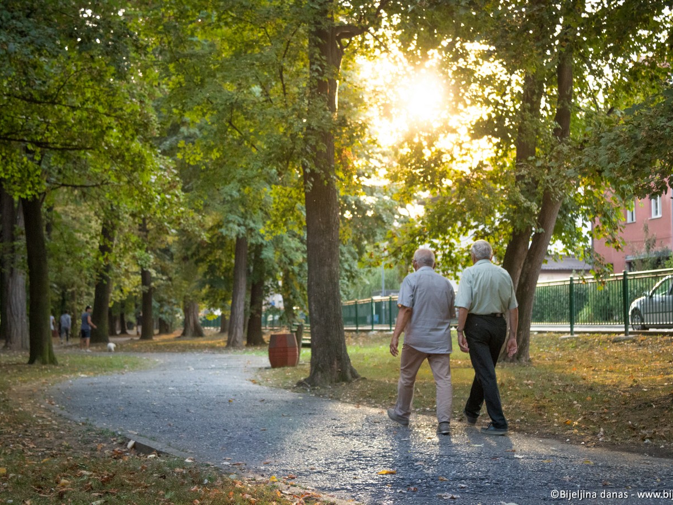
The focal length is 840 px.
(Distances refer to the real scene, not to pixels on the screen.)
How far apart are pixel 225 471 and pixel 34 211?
16279mm

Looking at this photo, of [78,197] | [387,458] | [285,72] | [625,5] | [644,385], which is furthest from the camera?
[78,197]

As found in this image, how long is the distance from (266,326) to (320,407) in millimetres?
60661

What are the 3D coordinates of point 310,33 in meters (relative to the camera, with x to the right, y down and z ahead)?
(-0.46, -3.98, 15.40)

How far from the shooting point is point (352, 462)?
772cm

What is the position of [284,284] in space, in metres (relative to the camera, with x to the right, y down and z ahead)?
(-2.28, 1.39, 37.12)

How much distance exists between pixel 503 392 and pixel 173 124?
25462mm

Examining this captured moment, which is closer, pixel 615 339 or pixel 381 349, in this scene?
pixel 615 339

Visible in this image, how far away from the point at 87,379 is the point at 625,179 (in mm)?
13615

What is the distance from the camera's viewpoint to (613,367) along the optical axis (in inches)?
646

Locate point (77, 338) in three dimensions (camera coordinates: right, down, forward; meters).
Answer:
(-16.77, 5.58, 54.88)

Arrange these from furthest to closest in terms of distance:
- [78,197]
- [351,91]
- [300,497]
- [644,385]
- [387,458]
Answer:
[78,197]
[351,91]
[644,385]
[387,458]
[300,497]

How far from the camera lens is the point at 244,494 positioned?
6192 millimetres

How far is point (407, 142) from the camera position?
17016 mm

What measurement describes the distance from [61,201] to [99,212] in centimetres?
874

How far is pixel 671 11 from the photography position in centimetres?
1010

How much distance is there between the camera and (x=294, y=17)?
14423 mm

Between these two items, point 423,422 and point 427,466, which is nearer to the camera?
point 427,466

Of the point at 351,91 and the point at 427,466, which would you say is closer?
the point at 427,466

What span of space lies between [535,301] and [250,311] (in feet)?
41.6

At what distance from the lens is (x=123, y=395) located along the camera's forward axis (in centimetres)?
1475

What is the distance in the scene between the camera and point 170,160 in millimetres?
23209

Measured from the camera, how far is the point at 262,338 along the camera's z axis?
38634 mm
